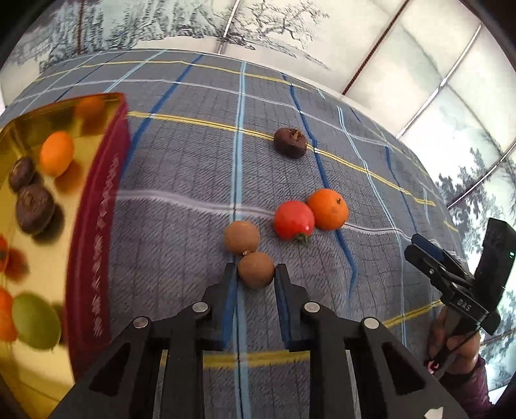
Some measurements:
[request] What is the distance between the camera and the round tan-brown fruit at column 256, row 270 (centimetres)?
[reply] 10.8 cm
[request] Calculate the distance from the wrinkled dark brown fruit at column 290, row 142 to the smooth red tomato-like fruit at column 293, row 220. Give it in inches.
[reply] 4.0 in
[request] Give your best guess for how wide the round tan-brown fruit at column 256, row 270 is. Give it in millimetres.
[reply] 21 mm
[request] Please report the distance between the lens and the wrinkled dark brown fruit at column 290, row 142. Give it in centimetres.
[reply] 19.8 cm
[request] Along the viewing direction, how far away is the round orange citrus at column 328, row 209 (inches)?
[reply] 6.1 in
